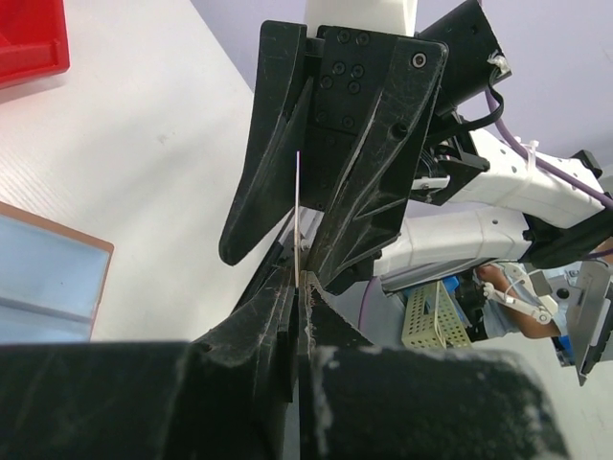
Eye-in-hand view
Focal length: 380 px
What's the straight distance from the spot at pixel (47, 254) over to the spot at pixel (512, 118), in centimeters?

73.4 centimeters.

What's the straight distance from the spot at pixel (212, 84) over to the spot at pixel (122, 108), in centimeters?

19.5 centimeters.

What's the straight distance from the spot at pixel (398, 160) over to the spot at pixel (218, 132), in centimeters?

42.0 centimeters.

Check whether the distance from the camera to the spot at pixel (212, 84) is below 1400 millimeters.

Yep.

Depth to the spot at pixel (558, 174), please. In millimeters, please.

368 millimeters.

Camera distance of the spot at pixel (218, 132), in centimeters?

55.3 centimeters.

